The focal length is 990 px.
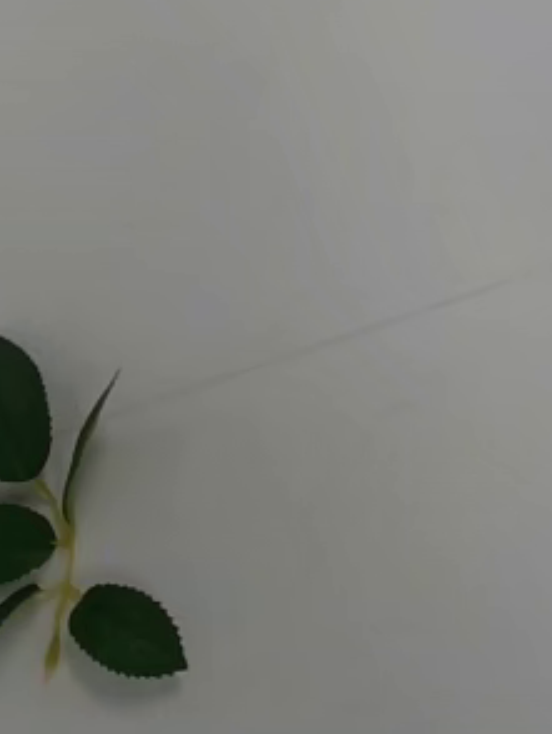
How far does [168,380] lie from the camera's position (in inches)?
15.63

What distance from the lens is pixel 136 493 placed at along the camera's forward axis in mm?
379

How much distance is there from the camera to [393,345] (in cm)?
39.3

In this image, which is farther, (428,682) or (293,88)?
(293,88)

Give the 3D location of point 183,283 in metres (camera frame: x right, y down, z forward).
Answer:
(-0.039, -0.036, 0.415)

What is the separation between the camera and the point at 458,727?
1.099 ft

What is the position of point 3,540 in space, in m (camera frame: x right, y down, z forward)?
(-0.102, 0.065, 0.370)

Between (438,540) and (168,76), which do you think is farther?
(168,76)

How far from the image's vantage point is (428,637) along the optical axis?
347 millimetres

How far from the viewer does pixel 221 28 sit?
47.2cm

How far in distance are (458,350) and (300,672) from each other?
0.134m

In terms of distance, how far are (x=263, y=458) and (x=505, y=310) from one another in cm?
11.2

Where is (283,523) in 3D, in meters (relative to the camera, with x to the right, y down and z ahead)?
(0.002, 0.057, 0.369)

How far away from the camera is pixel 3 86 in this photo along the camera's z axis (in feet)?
1.554

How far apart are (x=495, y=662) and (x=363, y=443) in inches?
3.49

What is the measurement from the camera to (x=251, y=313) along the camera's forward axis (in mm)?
406

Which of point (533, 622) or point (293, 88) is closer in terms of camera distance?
point (533, 622)

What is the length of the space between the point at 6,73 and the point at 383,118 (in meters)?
0.191

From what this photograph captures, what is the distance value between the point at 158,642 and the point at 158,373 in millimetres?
108

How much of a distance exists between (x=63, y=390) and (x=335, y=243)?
0.129m

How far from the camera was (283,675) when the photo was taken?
0.347 m
